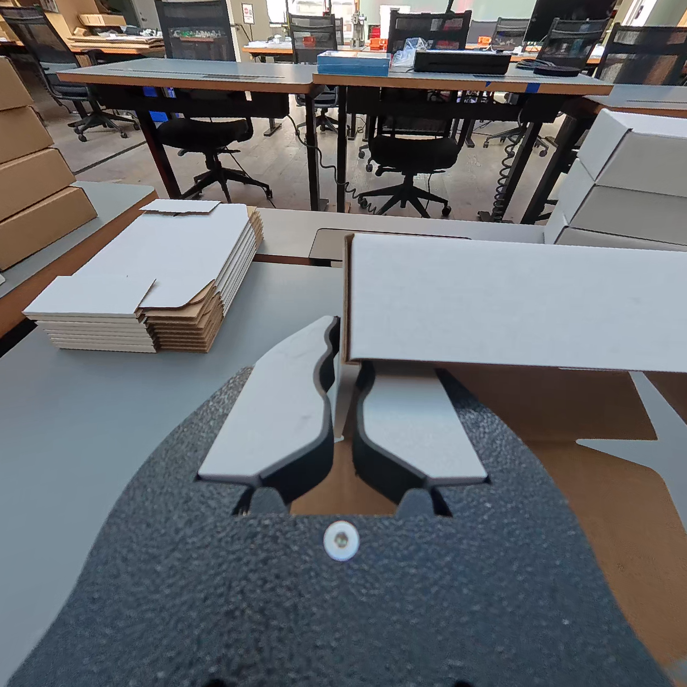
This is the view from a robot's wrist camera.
how far away is the grey table at (x=93, y=427) from the camera in this shot
0.24m.
Distance between the spot at (x=400, y=181) and the spot at (x=33, y=575) please
3.04m.
Please tell me the depth of the box at (x=520, y=305) as seen from the camera.
0.09m.
